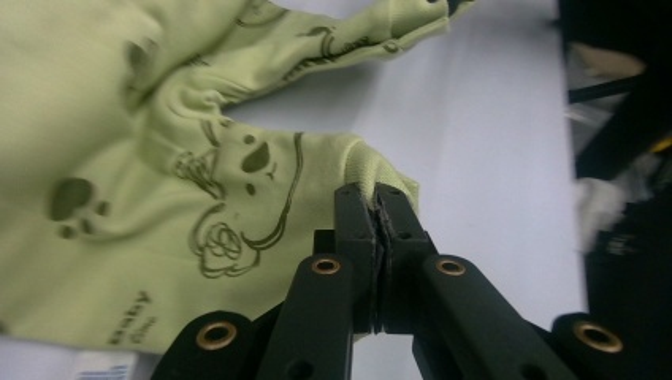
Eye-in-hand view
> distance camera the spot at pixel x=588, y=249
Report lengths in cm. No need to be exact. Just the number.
21
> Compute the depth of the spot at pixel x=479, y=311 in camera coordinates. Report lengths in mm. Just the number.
59
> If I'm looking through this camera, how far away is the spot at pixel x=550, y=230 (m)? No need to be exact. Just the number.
0.21
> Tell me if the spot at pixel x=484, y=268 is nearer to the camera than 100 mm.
no
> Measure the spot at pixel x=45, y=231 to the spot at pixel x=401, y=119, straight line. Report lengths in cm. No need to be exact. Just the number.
20
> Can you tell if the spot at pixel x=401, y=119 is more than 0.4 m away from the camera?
no
